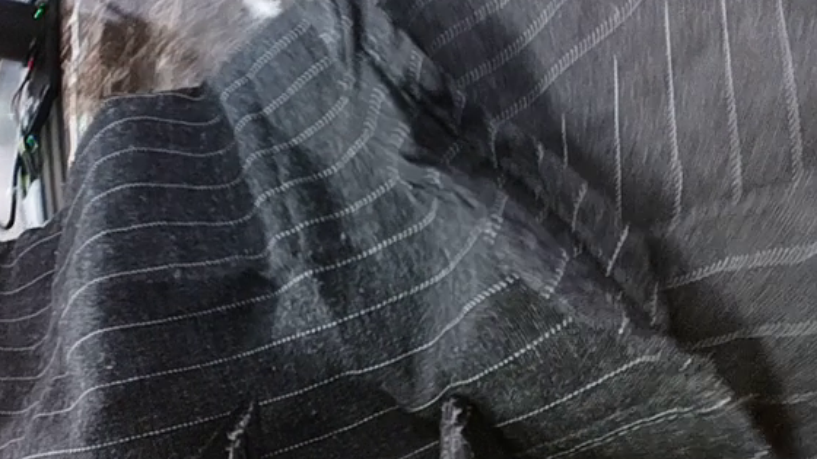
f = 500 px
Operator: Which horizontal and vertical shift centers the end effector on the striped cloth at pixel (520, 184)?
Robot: 34 mm to the right, 42 mm up
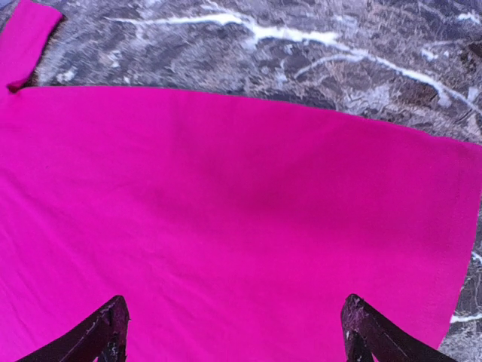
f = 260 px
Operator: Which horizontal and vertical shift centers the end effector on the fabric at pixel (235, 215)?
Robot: 0 mm to the right, 5 mm up
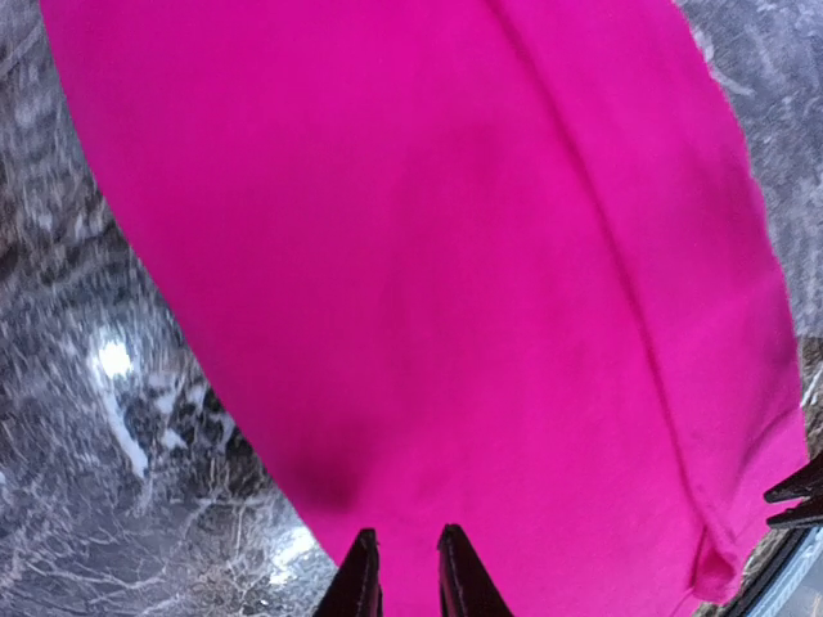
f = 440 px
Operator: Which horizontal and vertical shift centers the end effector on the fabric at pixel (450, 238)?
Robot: 12 mm to the right, 55 mm up
